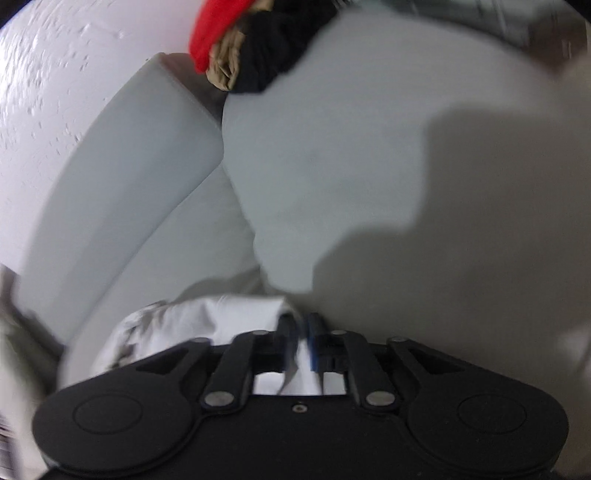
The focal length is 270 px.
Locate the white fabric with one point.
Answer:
(207, 317)

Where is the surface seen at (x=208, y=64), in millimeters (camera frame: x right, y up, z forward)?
(-135, 279, 307)

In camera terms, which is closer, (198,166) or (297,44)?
(297,44)

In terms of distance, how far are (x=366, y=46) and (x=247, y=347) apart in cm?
24.6

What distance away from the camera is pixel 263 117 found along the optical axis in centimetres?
25.4

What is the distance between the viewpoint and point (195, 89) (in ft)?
1.44

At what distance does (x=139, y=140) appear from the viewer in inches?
16.23

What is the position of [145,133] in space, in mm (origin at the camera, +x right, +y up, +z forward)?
(-289, 231, 409)

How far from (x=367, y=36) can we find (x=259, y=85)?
14.9 cm

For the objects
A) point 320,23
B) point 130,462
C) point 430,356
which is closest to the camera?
point 130,462

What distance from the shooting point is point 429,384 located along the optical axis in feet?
0.20

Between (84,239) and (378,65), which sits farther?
(84,239)

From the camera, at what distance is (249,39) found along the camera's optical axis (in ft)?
0.83

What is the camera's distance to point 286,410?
5.5 cm

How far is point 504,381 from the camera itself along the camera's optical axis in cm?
5.5

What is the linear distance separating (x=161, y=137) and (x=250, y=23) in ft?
0.88

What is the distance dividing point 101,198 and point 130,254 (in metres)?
0.14

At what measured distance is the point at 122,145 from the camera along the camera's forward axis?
40.8 centimetres
